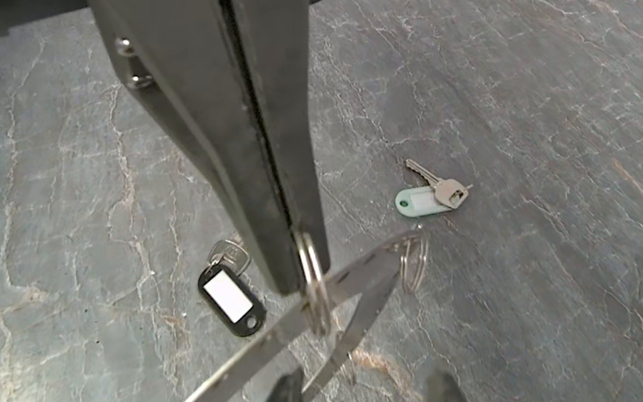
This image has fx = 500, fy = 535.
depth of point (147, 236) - 343 millimetres
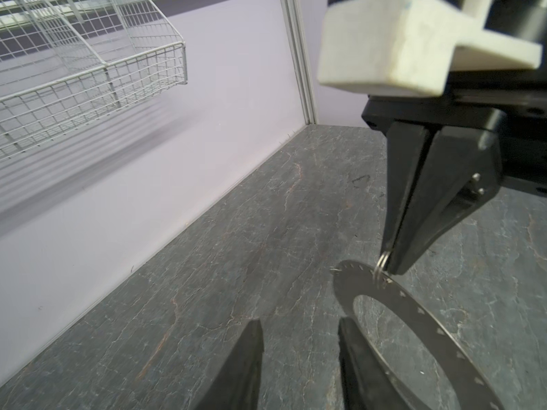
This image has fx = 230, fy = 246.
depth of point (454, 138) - 97 millimetres
